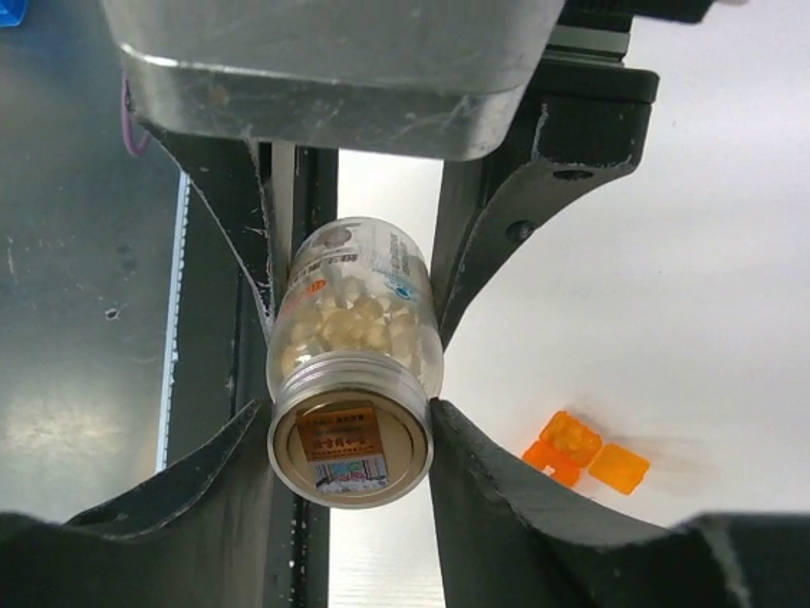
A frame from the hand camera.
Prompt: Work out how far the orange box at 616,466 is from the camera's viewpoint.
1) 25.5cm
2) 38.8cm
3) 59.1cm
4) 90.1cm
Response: 2

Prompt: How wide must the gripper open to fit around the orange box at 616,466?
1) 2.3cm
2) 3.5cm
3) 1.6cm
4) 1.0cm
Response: 2

